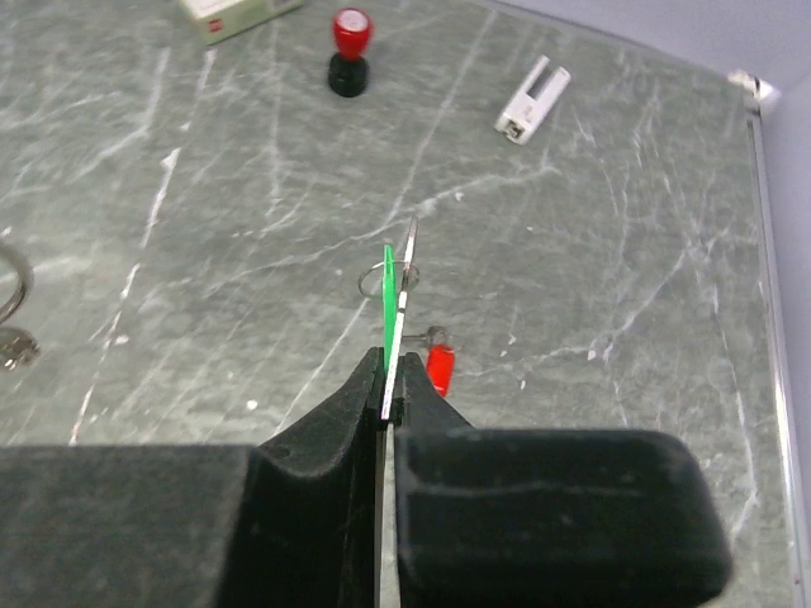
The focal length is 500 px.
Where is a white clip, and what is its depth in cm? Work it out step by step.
Position in the image: (532, 100)
Edge pixels: (517, 90), (548, 112)
Size in the image = √((548 - 517)² + (112 - 90)²) = 38 px
Physical size ≈ 3.8 cm
Depth = focal length × physical size / size in the image = 500 × 3.8 / 38 = 50.0 cm
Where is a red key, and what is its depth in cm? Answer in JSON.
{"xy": [440, 365], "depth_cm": 42.1}
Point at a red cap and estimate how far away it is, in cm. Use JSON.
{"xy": [351, 52], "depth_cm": 44.4}
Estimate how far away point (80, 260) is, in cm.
39.4
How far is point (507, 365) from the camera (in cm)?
43.8
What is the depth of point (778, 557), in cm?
43.3
